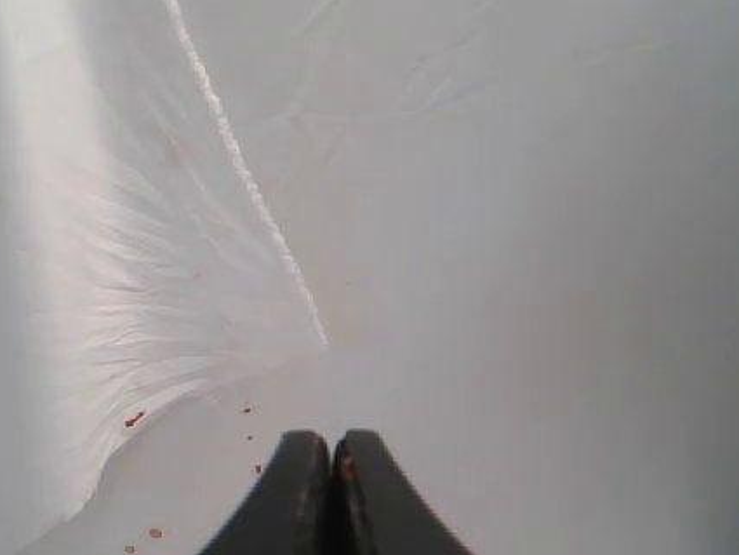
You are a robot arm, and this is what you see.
Between pixel <265, 533> and pixel <386, 193>, the lens is nearest to pixel <265, 533>.
The red-specked white backdrop at <545, 178> lies at roughly 57.2cm from the camera.
Seen from the camera, pixel <501, 9> lies at a depth of 55.0cm.
Seen from the camera, pixel <685, 463> lies at a depth of 62.2cm.
The straight-line distance between the red-specked white backdrop at <545, 178> and pixel <604, 183> is 3.9cm.
The distance between the camera and pixel <496, 320> comes out to 58.6cm.
